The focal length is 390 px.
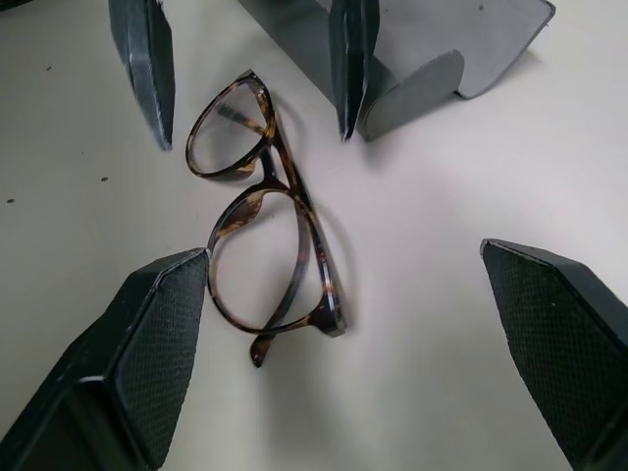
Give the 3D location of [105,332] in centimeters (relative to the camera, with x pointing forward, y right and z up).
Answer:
(6.1, -3.3, -1.6)

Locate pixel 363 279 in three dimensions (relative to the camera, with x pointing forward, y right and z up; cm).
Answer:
(14.9, 2.1, -1.7)

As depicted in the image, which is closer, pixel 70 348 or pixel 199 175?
pixel 70 348

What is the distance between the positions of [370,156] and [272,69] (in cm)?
7.9

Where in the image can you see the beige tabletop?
(471, 166)

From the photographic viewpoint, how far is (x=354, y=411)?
0.125 meters

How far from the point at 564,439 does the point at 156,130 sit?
141 millimetres

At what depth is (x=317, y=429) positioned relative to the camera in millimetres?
123

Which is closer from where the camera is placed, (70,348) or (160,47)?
(70,348)

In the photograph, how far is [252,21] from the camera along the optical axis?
0.232 meters

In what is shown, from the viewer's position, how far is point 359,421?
124mm

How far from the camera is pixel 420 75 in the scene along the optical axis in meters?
0.165

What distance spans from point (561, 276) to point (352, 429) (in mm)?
82

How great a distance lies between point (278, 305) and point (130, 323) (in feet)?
0.277

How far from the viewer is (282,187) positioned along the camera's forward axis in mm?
164

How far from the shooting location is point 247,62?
21.3 centimetres

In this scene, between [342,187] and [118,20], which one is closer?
[118,20]

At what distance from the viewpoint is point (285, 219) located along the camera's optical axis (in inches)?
6.43

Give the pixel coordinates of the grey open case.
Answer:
[431, 44]
